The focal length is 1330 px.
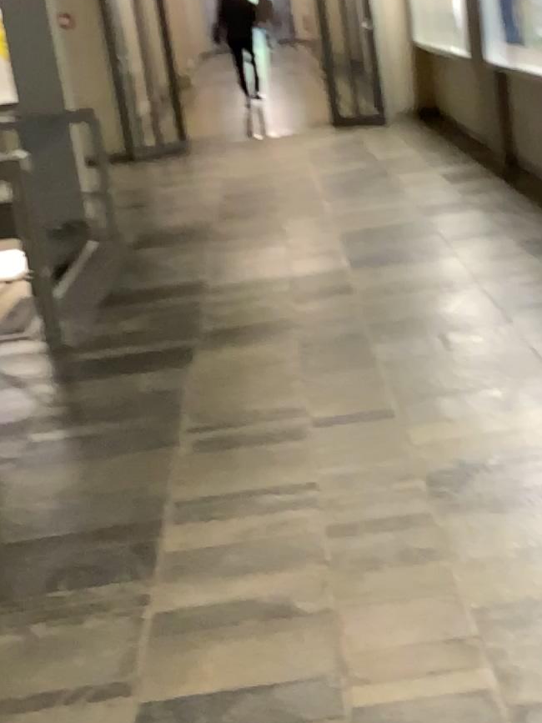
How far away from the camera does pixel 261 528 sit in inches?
146

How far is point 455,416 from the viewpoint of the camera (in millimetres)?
4366

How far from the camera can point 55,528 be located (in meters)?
3.92

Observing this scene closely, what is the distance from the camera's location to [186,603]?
3305 mm

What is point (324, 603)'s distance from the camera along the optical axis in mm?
3197
